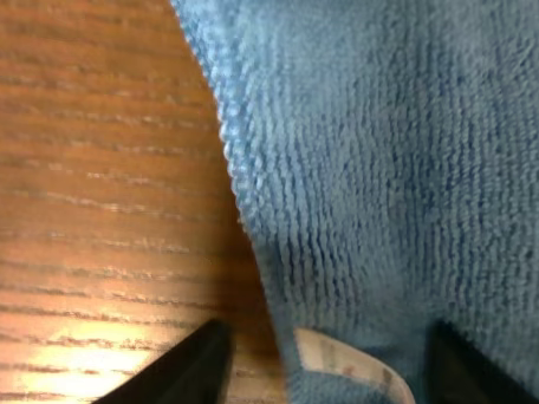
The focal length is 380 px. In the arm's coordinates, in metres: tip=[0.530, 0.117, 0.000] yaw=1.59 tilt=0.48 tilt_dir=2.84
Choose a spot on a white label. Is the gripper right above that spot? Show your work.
White label: pixel (329, 356)
Going straight down, the gripper lands at: (326, 351)
Error right in the picture ~ 0.001 m
Error up in the picture ~ -0.002 m
Picture right, in the arm's axes = (cos(yaw), sin(yaw)) = (cos(1.59), sin(1.59)) = (-0.019, 1.000)
Picture up, in the arm's axes = (-sin(yaw), cos(yaw)) = (-1.000, -0.019)
Move = error right * picture right + error up * picture up = 0.001 * (-0.019, 1.000) + (-0.002) * (-1.000, -0.019) = (0.002, 0.001) m
Target = tip + move = (0.530, 0.117) + (0.002, 0.001) = (0.532, 0.118) m
Distance to move = sqrt(0.002**2 + 0.001**2) = 0.002 m
Lined up (within 0.02 m)? 0.002 < 0.02, so yes
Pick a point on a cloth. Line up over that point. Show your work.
Cloth: pixel (466, 136)
Going straight down, the gripper lands at: (326, 351)
Error right in the picture ~ 0.031 m
Error up in the picture ~ 0.052 m
Picture right, in the arm's axes = (cos(yaw), sin(yaw)) = (cos(1.59), sin(1.59)) = (-0.019, 1.000)
Picture up, in the arm's axes = (-sin(yaw), cos(yaw)) = (-1.000, -0.019)
Move = error right * picture right + error up * picture up = 0.031 * (-0.019, 1.000) + 0.052 * (-1.000, -0.019) = (-0.053, 0.030) m
Target = tip + move = (0.530, 0.117) + (-0.053, 0.030) = (0.477, 0.147) m
Distance to move = sqrt((-0.053)**2 + 0.030**2) = 0.061 m
Lined up before moving (within 0.02 m)? 0.061 >= 0.02, so no
